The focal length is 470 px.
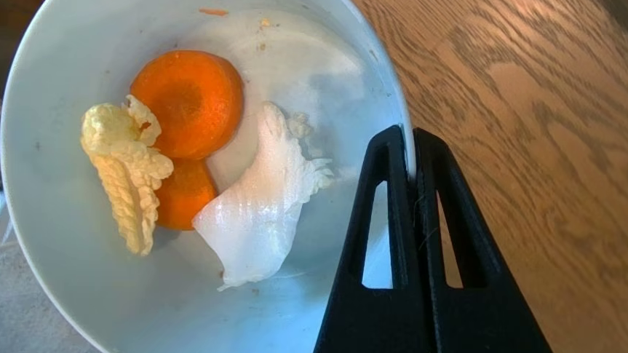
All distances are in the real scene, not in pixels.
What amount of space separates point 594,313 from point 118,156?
61.7 centimetres

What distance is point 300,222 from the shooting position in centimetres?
16.3

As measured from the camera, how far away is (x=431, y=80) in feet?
1.681

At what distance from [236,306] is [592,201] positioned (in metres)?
0.505

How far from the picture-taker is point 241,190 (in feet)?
0.522

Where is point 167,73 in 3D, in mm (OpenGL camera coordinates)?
(-48, 34, -160)

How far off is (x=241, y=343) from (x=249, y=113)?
0.074 meters

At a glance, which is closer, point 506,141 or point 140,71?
point 140,71

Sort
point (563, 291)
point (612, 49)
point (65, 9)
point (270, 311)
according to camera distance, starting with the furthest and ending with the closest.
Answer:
point (563, 291), point (612, 49), point (270, 311), point (65, 9)

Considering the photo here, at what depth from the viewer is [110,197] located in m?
0.156

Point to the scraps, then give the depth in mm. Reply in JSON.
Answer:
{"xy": [193, 157], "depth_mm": 164}

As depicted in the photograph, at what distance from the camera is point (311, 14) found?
0.477ft

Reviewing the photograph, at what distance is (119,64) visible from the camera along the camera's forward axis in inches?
6.21

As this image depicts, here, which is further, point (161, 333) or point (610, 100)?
point (610, 100)

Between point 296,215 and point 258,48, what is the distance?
57 millimetres

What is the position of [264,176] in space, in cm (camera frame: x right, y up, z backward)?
(-1.6, 0.0, -15.5)

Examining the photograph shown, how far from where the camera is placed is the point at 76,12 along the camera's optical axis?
13.4 centimetres

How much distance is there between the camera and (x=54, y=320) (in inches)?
28.61
